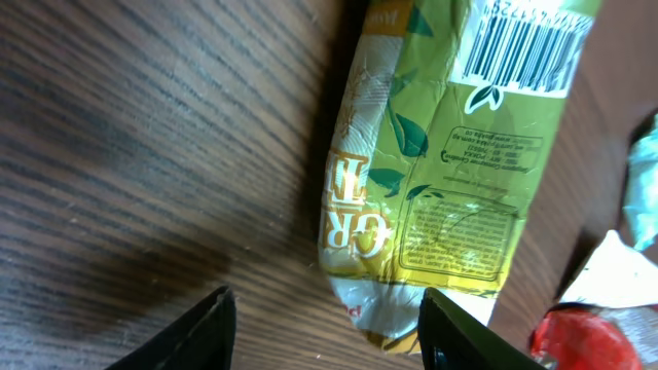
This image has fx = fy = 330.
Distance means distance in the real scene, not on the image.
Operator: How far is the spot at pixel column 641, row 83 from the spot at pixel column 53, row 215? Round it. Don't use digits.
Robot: Sixteen inches
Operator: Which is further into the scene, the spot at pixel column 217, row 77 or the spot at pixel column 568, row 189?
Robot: The spot at pixel column 568, row 189
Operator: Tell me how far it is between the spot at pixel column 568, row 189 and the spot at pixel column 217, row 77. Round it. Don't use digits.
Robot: Eleven inches
